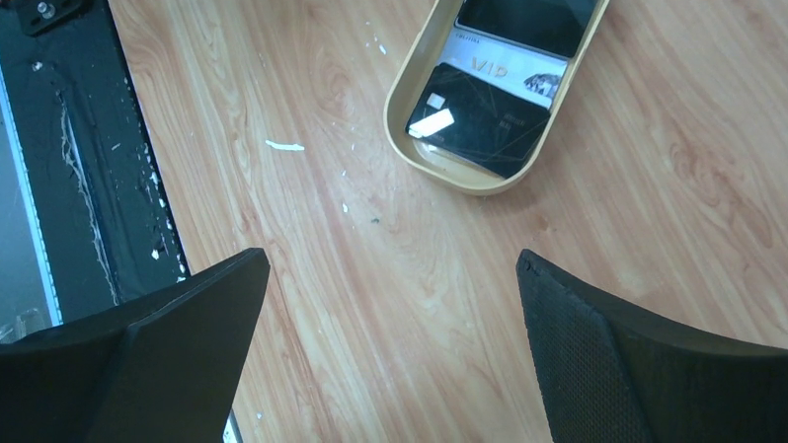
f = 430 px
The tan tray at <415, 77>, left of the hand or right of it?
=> Right
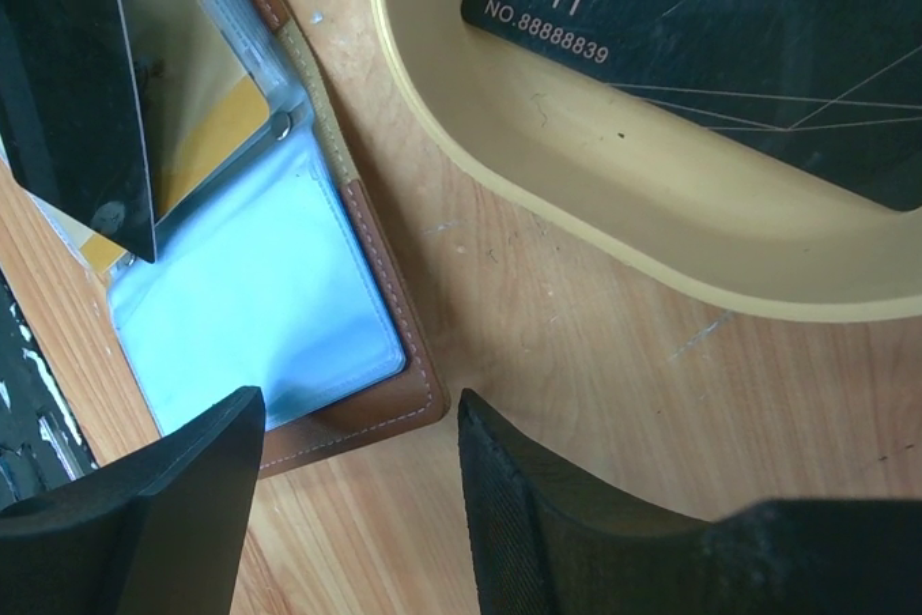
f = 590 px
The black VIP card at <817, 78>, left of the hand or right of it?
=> Right
